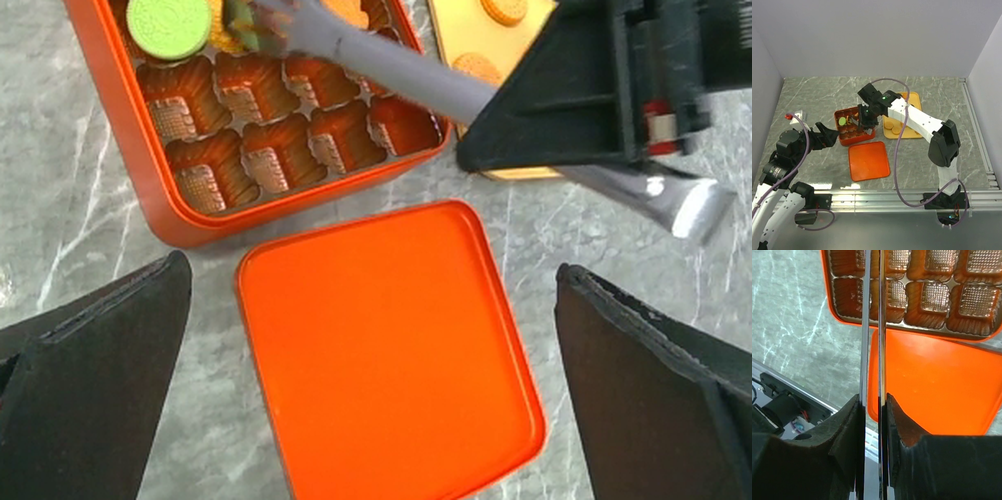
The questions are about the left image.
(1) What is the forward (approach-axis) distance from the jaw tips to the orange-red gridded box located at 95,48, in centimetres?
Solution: 19 centimetres.
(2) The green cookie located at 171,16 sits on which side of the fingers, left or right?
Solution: Left.
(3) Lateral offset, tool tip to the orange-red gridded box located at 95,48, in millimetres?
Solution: 155 millimetres left.
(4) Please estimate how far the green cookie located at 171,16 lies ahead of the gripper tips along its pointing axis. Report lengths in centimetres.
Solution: 20 centimetres.
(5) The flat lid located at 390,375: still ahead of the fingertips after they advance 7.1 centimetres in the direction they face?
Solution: Yes.
